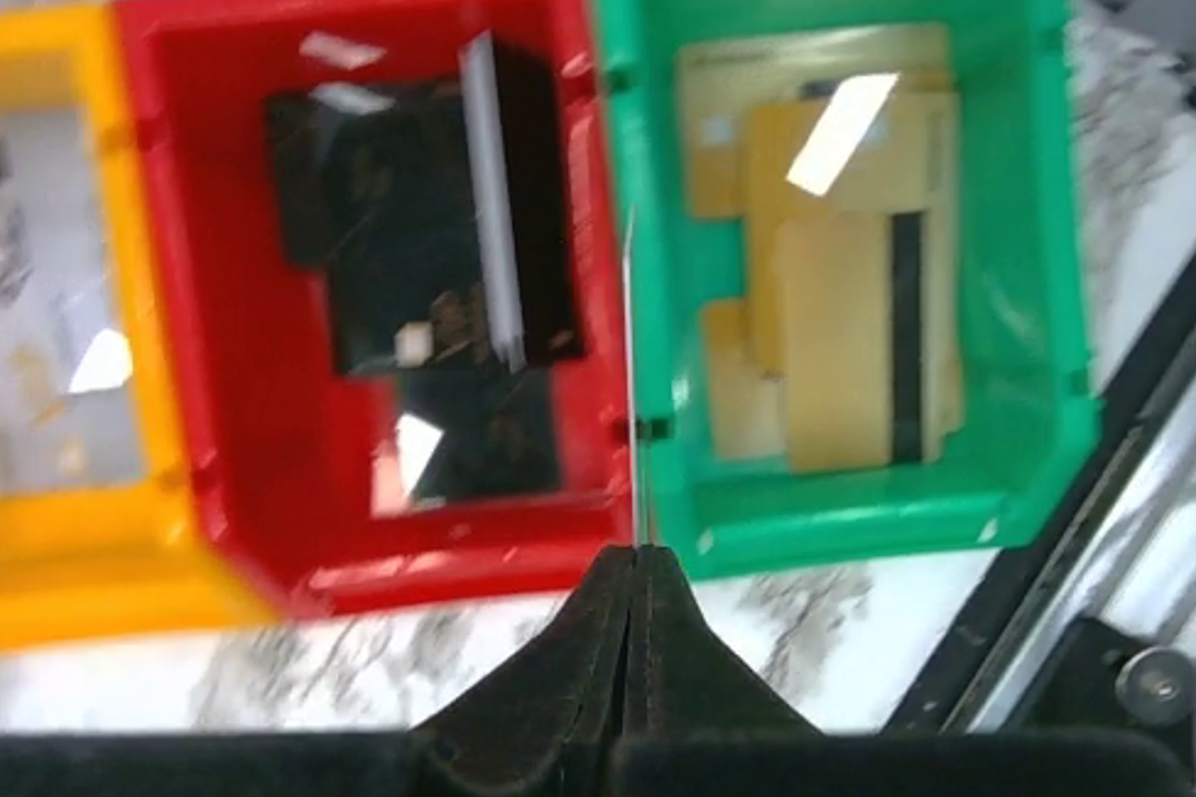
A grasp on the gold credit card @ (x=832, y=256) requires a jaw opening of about 3.6 centimetres.
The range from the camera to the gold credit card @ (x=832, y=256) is 31.3 centimetres.
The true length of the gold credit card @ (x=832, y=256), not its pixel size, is 8.5 centimetres.
